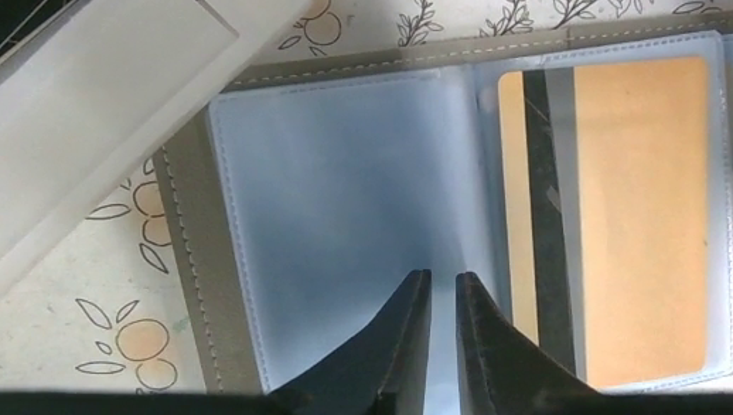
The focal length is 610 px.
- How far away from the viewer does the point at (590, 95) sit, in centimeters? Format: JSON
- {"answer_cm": 14}
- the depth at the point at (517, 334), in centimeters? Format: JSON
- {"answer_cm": 10}
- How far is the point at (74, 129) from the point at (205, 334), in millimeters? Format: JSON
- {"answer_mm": 69}
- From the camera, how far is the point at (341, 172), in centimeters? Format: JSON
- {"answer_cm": 15}
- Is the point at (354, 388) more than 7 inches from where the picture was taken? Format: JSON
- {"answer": false}
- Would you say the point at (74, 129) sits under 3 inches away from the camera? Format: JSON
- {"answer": false}
